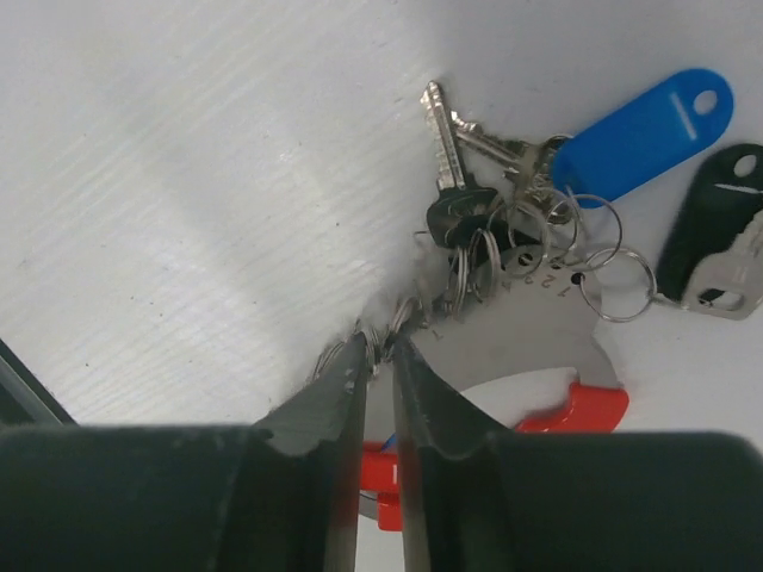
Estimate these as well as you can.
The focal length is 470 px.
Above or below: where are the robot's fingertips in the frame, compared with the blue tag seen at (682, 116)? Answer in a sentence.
The robot's fingertips appear below the blue tag seen at (682, 116) in the frame.
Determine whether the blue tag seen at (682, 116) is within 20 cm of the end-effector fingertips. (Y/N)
Y
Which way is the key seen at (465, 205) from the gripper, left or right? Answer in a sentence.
I'm going with right.
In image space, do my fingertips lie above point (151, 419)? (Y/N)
Y.
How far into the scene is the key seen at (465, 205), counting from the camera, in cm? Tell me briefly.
Looks like 14.5 cm.
